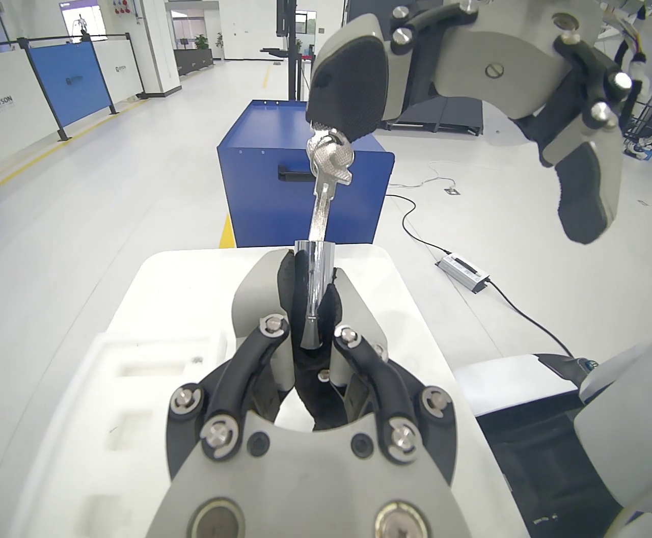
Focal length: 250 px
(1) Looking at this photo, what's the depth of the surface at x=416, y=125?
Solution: The depth is 4.12 m.
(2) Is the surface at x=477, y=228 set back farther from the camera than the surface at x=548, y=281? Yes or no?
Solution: yes
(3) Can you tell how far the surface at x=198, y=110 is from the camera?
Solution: About 4.23 m.
